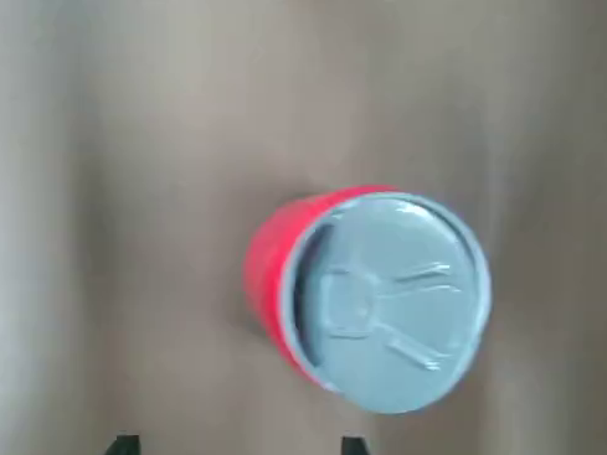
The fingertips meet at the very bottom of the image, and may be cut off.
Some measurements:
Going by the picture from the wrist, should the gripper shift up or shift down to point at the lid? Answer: up
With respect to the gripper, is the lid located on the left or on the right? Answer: right
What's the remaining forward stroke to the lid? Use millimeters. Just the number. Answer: 226
